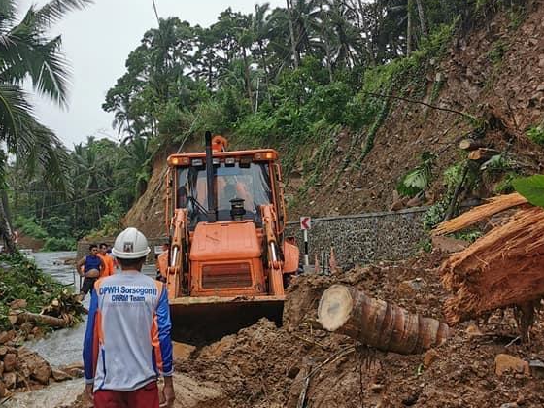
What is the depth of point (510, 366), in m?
2.80
